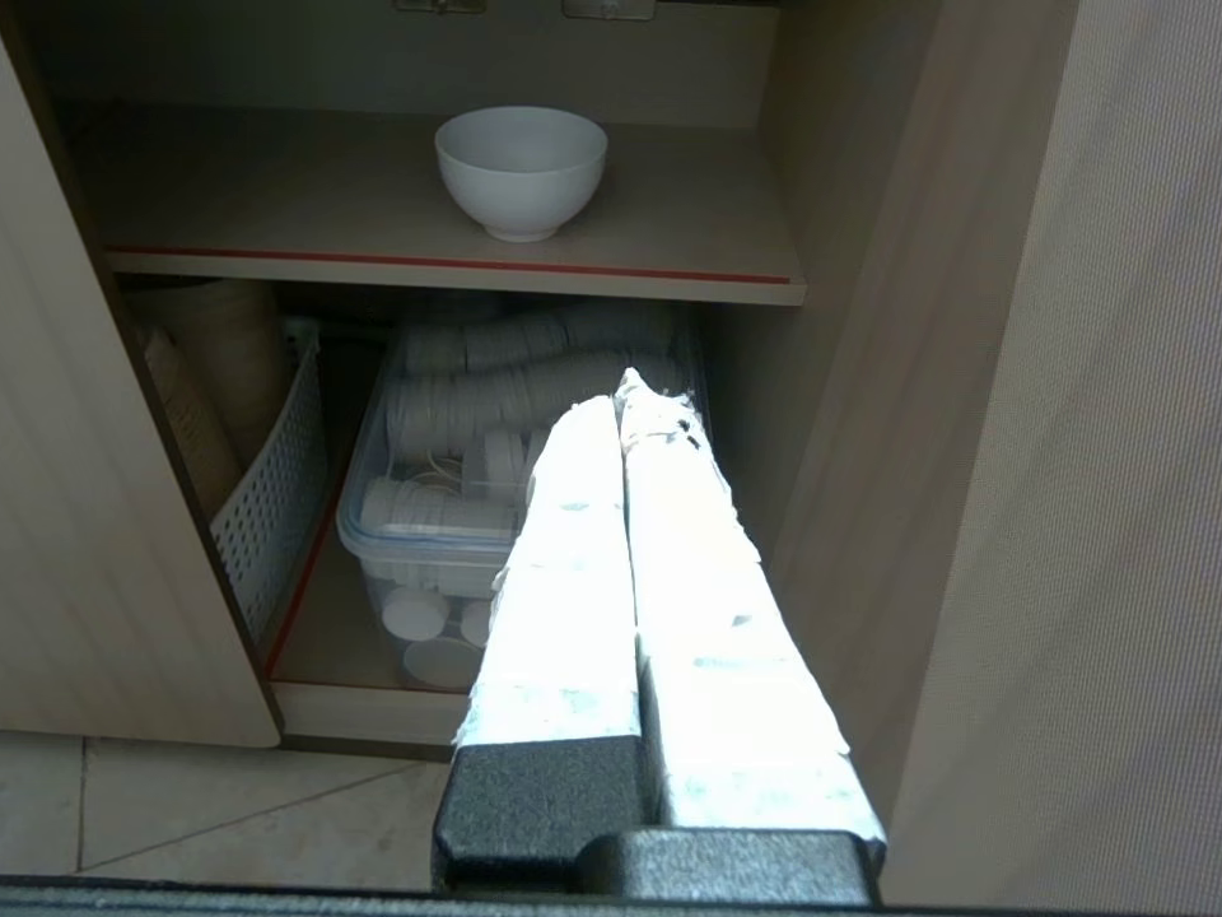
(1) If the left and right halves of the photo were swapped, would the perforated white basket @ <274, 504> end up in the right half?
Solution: yes
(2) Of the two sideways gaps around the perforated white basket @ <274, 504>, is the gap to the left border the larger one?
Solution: no
